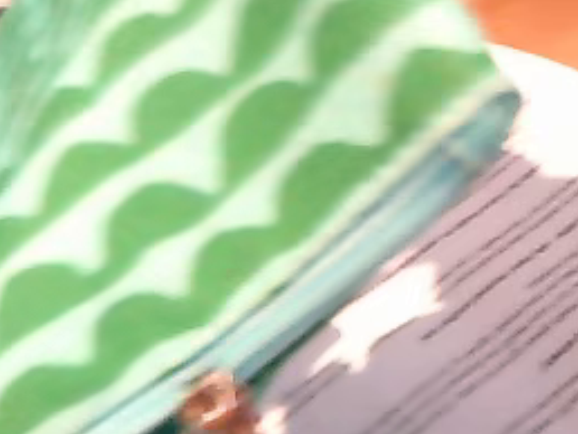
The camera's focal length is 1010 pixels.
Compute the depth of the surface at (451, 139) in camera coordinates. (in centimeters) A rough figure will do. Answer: 12 cm.
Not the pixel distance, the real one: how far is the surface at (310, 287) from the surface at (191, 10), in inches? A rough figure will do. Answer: 2 in.
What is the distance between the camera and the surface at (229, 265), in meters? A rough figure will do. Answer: 0.14 m.
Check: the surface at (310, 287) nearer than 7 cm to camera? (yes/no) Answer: No.
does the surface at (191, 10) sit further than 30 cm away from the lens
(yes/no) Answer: No.
